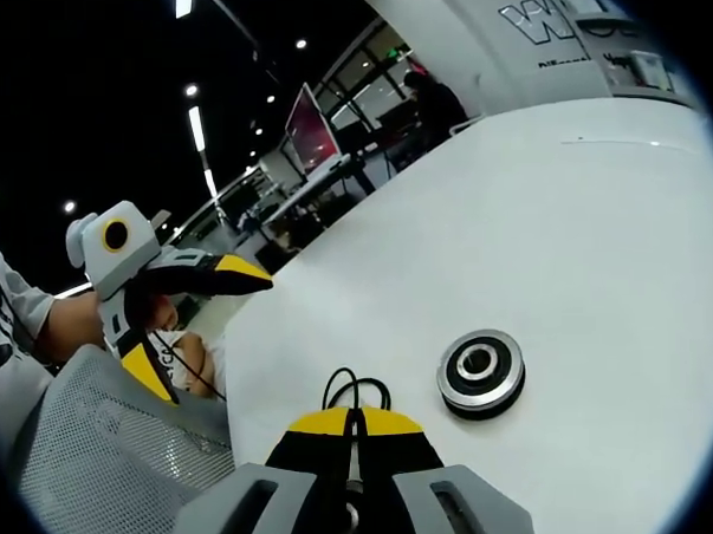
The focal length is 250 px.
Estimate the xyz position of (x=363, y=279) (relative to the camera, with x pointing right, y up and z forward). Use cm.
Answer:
(0.8, -1.3, 26.8)

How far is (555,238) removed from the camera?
0.478 feet

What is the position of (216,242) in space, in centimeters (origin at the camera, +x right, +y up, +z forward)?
(-253.6, 47.7, 405.0)

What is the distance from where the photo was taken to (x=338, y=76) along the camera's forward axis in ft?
9.958

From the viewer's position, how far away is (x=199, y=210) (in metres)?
3.935

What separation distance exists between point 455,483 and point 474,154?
54.6cm

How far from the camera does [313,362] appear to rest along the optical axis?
0.649 feet

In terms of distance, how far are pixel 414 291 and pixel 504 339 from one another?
0.108m

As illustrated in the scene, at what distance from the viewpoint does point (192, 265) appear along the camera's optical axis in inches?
6.65

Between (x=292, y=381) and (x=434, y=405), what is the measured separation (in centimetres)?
12.8

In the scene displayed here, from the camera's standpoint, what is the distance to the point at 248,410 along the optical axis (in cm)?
18.7

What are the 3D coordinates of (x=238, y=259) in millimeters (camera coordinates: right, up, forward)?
(-90, 7, 177)

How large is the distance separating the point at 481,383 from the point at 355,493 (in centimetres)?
7.1

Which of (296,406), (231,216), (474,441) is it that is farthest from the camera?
(231,216)

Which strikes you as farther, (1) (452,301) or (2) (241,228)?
(2) (241,228)

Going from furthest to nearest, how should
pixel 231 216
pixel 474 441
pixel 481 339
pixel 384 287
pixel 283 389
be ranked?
pixel 231 216
pixel 384 287
pixel 283 389
pixel 481 339
pixel 474 441

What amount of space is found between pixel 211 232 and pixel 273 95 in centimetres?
267.5

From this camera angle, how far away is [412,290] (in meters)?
0.204

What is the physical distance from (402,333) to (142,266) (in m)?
0.230

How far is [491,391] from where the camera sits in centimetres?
8.2

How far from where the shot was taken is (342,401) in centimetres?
14.5

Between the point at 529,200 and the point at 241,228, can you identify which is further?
the point at 241,228

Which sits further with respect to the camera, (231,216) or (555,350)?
(231,216)
